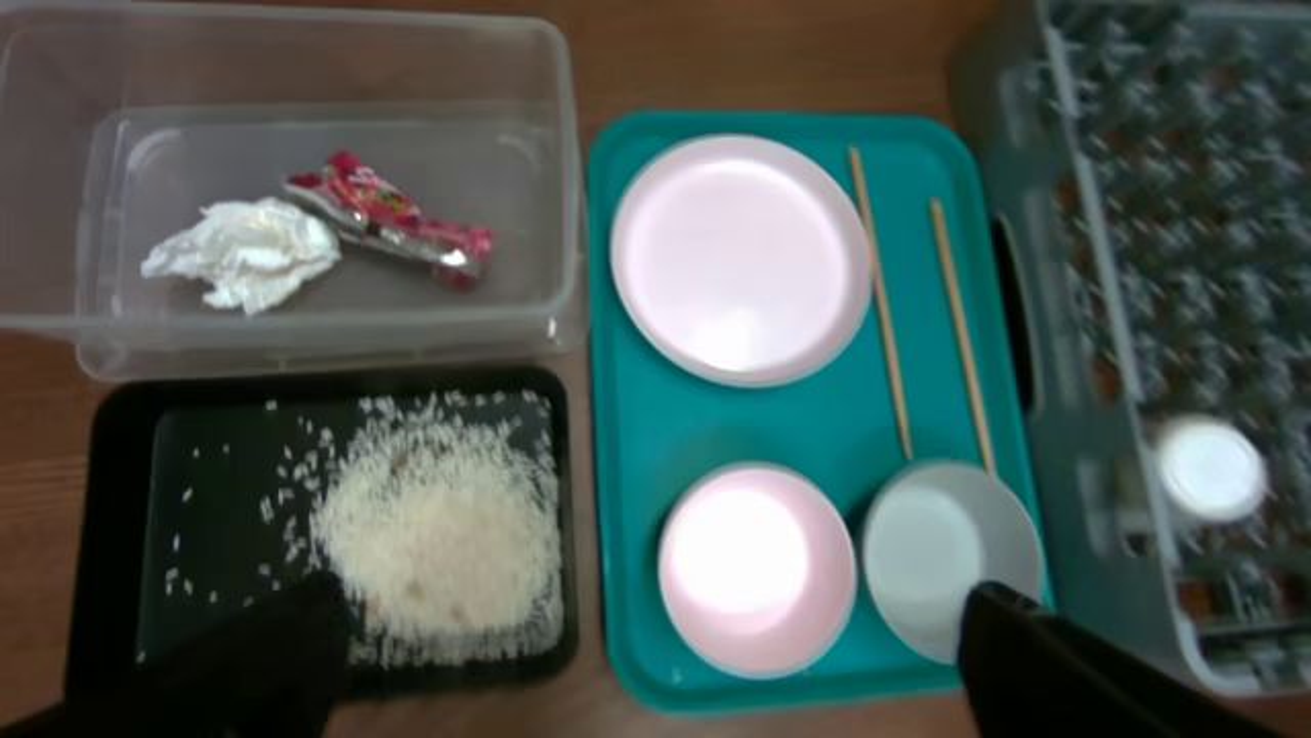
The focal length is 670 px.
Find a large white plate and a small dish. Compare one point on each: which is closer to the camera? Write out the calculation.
Large white plate: pixel (740, 253), depth ≈ 48.3 cm
Small dish: pixel (758, 556), depth ≈ 43.1 cm
Compare the depths: 43.1 < 48.3
Closer: small dish
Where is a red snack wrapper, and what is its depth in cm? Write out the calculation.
Location: (343, 193)
Edge pixels: (308, 174), (483, 273)
Size in the image = √((483 - 308)² + (273 - 174)²) = 201 px
Actual size ≈ 12.6 cm
Distance = focal length · actual size / size in the image = 670 · 12.6 / 201 = 42.0 cm
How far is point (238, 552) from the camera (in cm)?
40.0
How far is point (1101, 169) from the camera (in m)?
0.53
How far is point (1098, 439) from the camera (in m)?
0.42
